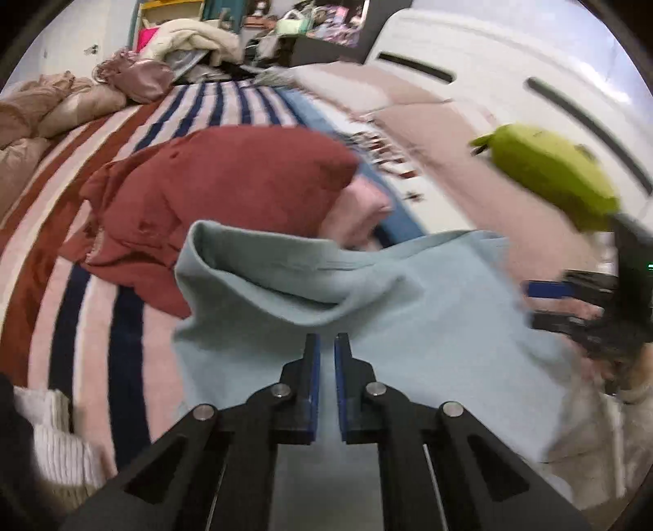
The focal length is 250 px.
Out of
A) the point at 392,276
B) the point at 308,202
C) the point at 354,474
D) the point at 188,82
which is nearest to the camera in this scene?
the point at 354,474

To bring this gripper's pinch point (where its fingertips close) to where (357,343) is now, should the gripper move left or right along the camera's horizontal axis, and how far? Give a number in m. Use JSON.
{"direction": "right", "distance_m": 0.023}

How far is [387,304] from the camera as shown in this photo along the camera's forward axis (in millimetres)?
186

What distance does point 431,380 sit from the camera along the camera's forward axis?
0.522 ft

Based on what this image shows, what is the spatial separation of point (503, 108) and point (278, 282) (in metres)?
0.913

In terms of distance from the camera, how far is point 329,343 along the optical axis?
0.155 metres

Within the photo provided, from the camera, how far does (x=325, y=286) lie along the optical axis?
0.503ft

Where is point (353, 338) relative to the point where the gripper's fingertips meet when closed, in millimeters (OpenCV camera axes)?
(20, 8, 37)

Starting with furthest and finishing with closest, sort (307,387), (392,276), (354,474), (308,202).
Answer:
(392,276)
(308,202)
(354,474)
(307,387)

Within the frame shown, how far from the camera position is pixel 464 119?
52.9cm

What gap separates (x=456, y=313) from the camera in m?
0.202

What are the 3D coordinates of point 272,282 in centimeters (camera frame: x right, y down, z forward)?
(-3.0, 0.4, 14.3)

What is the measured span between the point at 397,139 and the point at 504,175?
273 millimetres

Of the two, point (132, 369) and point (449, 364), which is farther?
point (449, 364)

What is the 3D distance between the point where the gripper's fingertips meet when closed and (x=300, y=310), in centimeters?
2.6

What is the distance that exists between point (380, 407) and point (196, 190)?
170 mm

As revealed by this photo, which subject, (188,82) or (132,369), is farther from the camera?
(188,82)

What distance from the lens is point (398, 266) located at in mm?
212

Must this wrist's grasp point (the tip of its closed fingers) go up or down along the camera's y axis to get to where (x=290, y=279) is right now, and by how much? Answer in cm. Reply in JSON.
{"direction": "up", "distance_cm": 3.3}

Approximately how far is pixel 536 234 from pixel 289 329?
1.305 feet

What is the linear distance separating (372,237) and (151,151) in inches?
10.74

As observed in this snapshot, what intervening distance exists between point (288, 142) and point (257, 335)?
139 millimetres

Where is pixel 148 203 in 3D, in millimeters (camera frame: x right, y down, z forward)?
(-143, -59, 160)

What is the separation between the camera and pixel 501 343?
19.0 cm

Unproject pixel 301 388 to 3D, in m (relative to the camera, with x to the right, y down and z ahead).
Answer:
(-0.008, 0.039, 0.080)

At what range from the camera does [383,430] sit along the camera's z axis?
0.062 metres

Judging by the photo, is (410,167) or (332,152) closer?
(332,152)
